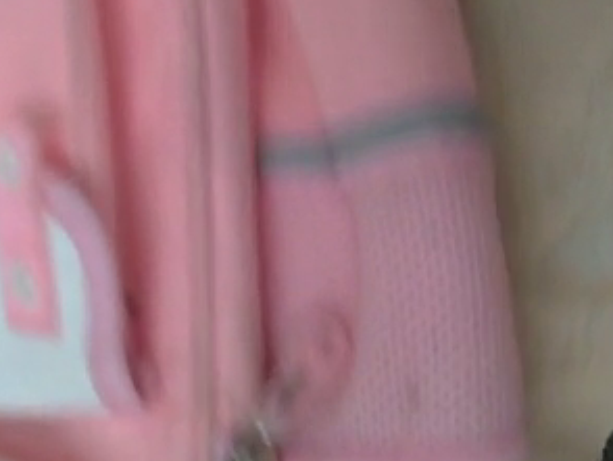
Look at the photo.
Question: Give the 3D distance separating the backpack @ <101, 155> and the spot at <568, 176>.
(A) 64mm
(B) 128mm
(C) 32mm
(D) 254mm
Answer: (B)

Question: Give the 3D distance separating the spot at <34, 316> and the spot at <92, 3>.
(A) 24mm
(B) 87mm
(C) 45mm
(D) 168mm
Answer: (B)

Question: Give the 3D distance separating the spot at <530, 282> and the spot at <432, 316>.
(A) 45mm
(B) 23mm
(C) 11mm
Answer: (A)

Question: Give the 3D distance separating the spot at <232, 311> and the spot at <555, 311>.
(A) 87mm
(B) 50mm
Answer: (A)

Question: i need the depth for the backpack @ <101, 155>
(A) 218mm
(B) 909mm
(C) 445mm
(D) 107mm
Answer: (A)

